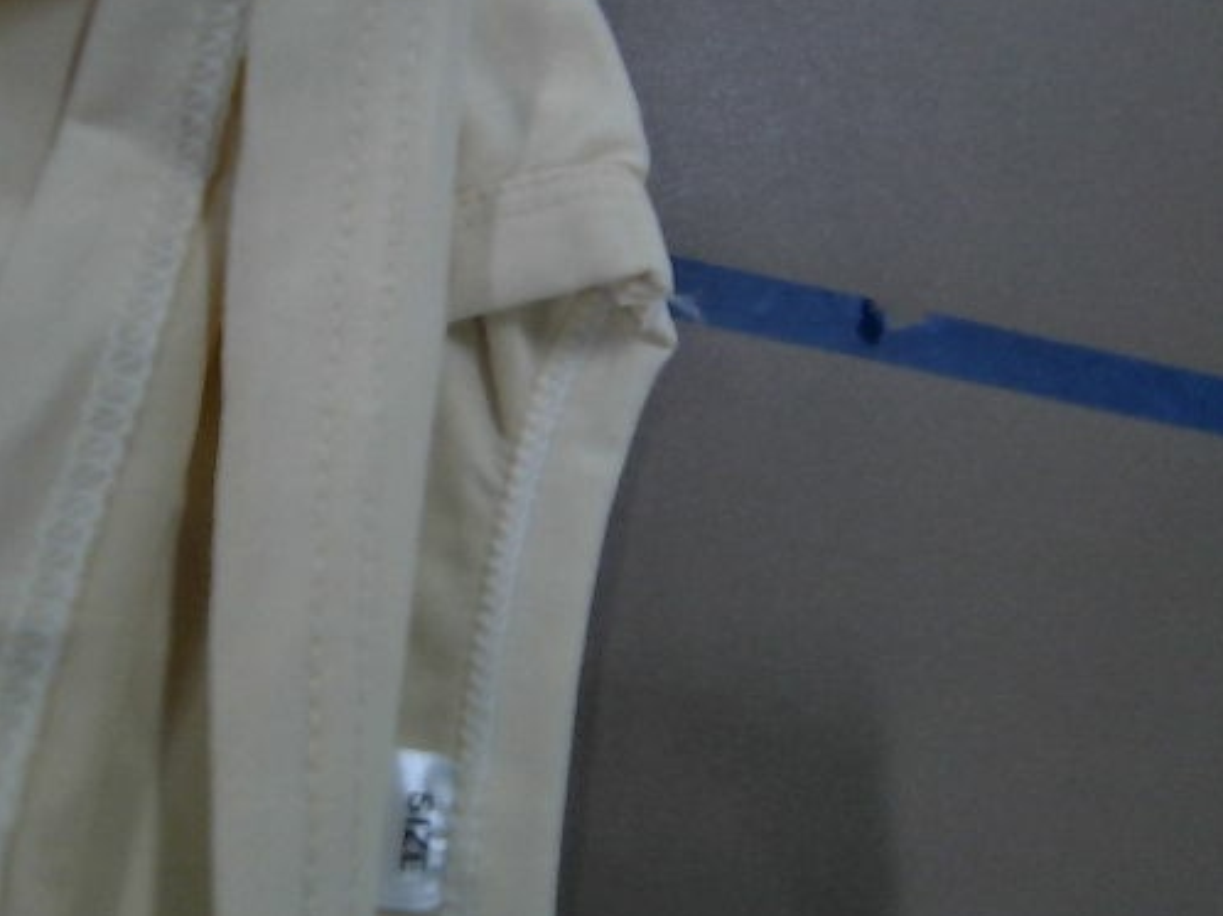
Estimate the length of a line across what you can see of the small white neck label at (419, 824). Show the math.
Actual span ≈ 2.0 cm
Edge pixels: (410, 912), (428, 751)
Apparent span = √((428 - 410)² + (912 - 751)²) = 162 px
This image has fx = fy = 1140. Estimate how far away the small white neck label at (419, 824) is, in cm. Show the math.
Distance from the camera = focal length × actual span / apparent span = 1140 × 2.0 / 162 = 14.1 cm
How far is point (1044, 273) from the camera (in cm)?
18.7
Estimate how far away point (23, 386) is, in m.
0.139
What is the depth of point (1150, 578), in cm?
18.1
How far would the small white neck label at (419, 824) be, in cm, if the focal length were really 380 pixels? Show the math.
Distance from the camera = focal length × actual span / apparent span = 380 × 2.0 / 162 = 4.7 cm
